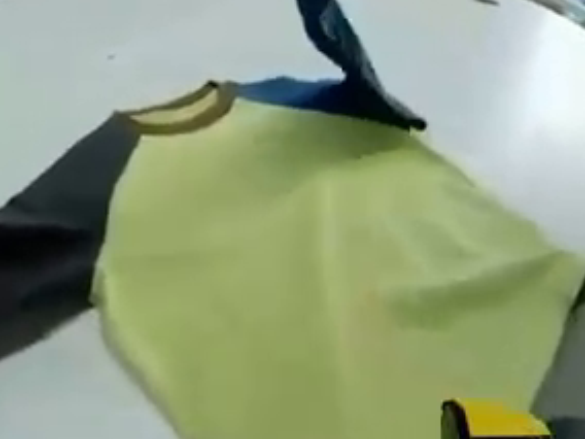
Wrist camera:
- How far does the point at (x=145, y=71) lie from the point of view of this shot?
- 19.5 in
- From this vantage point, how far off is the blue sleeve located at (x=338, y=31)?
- 15.4 in
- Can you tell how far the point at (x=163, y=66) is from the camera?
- 20.0 in
